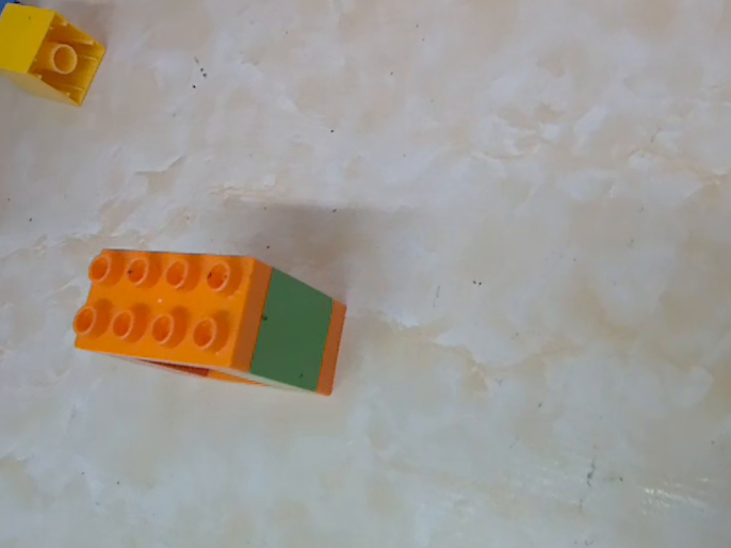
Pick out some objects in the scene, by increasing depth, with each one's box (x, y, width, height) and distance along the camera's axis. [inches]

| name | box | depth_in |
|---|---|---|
| orange and green block | [72, 249, 273, 147] | 8.4 |
| orange toy block | [74, 249, 199, 123] | 8.6 |
| green toy block | [247, 269, 88, 122] | 9.3 |

